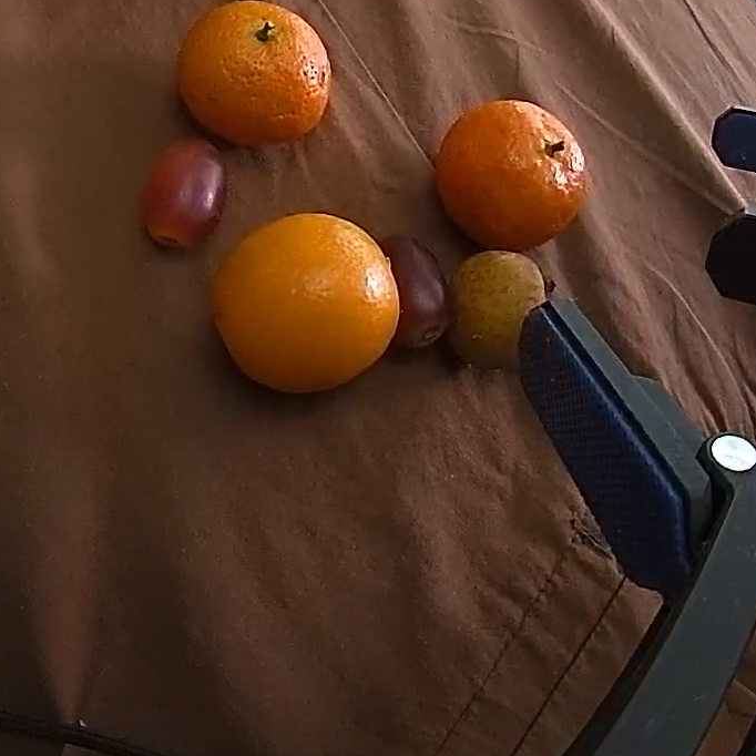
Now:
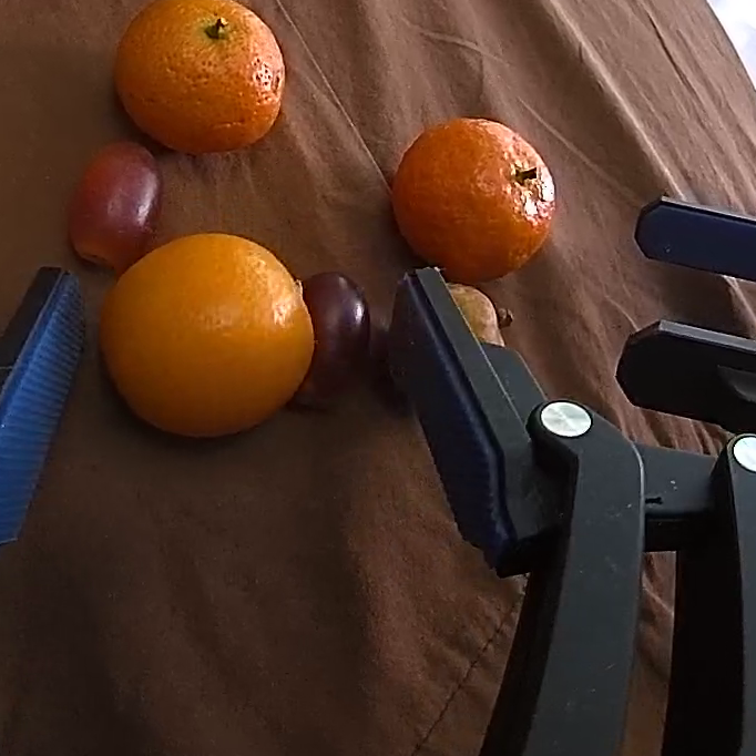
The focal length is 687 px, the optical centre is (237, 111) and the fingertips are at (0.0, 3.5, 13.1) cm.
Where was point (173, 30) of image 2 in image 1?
[226, 35]
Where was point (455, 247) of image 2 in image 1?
[493, 219]
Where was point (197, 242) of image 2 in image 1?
[299, 219]
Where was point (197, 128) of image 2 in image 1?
[254, 121]
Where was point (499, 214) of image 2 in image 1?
[531, 185]
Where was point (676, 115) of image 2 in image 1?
[713, 91]
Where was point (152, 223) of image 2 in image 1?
[218, 209]
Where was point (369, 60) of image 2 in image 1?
[410, 54]
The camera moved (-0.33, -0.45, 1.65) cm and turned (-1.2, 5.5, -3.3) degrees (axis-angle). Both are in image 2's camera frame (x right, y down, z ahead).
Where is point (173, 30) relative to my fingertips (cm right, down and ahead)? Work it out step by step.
Match in image 1: (226, 35)
Lens distortion: too large to triangulate
Estimated depth ≈ 14.4 cm
Right of the camera = (x − centre x) × depth / focal length = (173 − 237) × 14.4 / 687 = -1.3 cm
Down from the camera = (y − centre y) × depth / focal length = (30 − 111) × 14.4 / 687 = -1.7 cm
Offset = (right, down, depth) − fingertips = (-1.3, -1.7, 14.4) − (0.0, 3.5, 13.1) = (-1.3, -5.2, 1.3) cm
Between the fingers? no
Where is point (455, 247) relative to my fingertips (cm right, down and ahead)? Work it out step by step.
Match in image 1: (493, 219)
Lens distortion: too large to triangulate
Estimated depth ≈ 14.4 cm
Right of the camera ≈ 4.8 cm
Down from the camera ≈ 3.0 cm
Offset = (right, down, depth) − fingertips = (4.8, 3.0, 14.4) − (0.0, 3.5, 13.1) = (4.8, -0.5, 1.3) cm
Between the fingers? maybe
